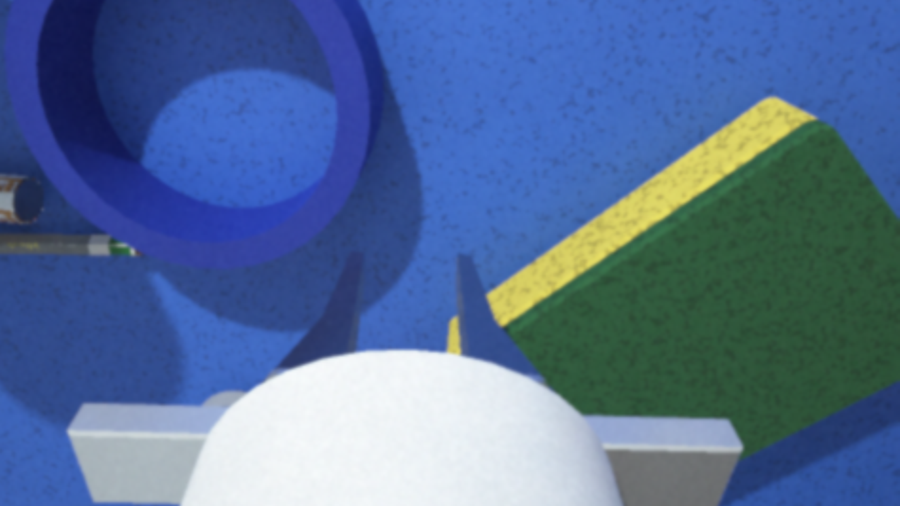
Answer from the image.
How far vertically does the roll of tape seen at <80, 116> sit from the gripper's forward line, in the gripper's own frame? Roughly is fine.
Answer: up: 2 centimeters
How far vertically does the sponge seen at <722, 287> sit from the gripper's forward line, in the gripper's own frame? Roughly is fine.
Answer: down: 1 centimeter
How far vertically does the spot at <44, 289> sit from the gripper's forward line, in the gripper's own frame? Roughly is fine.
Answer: down: 5 centimeters
